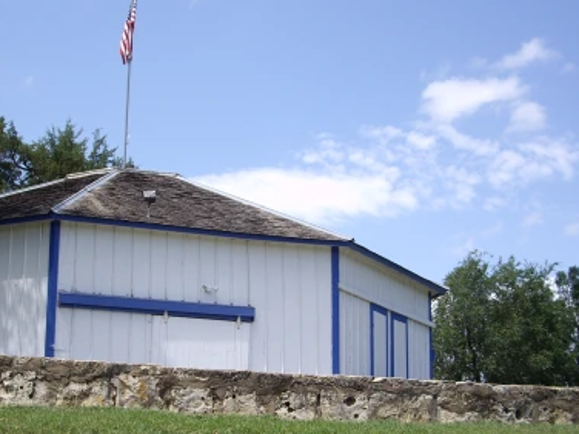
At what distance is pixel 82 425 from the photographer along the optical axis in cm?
1080

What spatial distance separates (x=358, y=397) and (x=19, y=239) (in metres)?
8.20

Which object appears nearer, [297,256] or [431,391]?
[431,391]

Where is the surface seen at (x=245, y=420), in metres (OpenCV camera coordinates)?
(-0.52, 2.42, 11.93)

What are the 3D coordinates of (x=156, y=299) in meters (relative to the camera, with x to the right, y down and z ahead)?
(-2.47, 1.53, 18.70)

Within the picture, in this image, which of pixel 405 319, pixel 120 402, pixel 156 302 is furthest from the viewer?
pixel 405 319

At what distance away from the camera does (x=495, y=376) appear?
60.1m

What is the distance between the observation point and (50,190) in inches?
849

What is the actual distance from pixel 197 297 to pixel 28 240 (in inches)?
130

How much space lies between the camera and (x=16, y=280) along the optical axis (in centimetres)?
1845

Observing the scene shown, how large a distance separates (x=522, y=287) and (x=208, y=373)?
52563 mm

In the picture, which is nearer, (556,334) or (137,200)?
(137,200)

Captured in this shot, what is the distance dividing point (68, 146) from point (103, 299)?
2457 centimetres

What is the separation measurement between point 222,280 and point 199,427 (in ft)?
26.9

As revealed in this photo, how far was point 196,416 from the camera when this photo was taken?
11966 millimetres

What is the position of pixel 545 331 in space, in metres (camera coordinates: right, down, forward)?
(15.12, 6.80, 60.44)

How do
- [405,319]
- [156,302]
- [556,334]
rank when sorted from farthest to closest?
1. [556,334]
2. [405,319]
3. [156,302]

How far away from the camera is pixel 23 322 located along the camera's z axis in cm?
1816

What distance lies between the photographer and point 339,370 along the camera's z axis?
19775 mm

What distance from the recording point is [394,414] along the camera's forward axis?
44.4 feet

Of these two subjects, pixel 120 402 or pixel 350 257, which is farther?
pixel 350 257

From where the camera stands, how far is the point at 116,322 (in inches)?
721

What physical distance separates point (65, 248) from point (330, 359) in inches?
218
